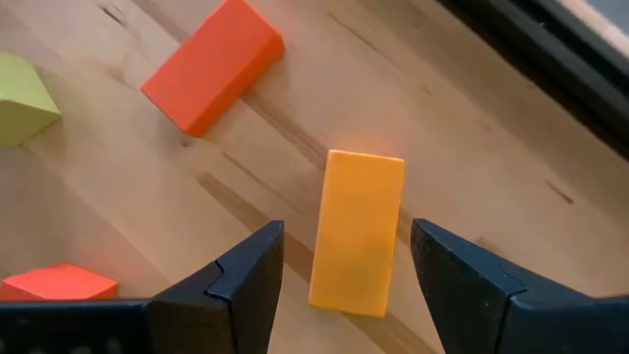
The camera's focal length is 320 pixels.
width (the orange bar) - 30 mm
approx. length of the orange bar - 61 mm
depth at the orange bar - 121 mm
